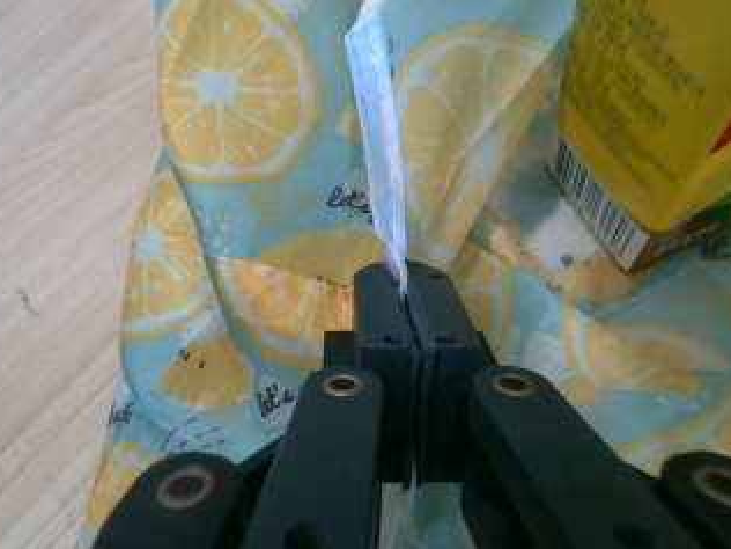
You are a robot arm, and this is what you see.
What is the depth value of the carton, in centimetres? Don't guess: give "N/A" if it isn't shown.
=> 9.5 cm
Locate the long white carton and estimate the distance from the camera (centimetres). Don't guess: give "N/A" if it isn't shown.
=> N/A
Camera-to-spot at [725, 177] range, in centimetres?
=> 10.9 cm
